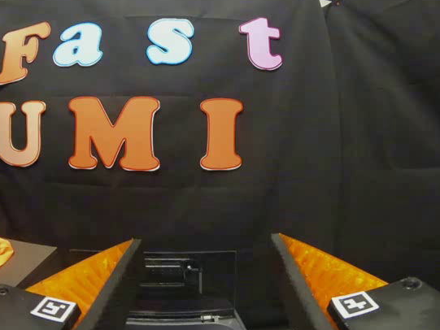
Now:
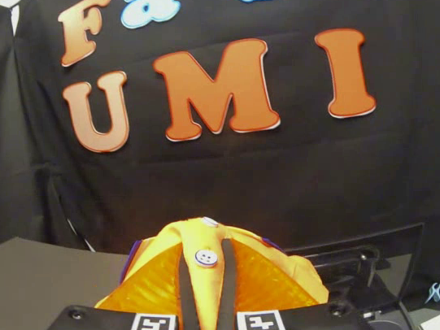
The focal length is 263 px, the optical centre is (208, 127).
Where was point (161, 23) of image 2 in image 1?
[83, 68]
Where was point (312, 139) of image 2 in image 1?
[184, 183]
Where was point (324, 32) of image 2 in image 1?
[209, 100]
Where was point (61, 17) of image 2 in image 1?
[6, 37]
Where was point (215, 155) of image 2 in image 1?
[105, 185]
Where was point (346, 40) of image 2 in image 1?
[226, 108]
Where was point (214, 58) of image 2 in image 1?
[117, 107]
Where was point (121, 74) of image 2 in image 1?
[42, 104]
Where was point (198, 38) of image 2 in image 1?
[108, 87]
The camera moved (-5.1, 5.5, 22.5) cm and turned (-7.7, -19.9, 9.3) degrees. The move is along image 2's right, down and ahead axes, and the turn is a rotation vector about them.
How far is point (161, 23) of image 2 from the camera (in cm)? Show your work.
Match in image 1: (83, 68)
Lens distortion: too large to triangulate
Depth by eye ~ 85.7 cm
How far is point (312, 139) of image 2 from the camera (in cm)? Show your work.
Match in image 1: (184, 183)
Lens distortion: too large to triangulate
Depth by eye ~ 77.1 cm
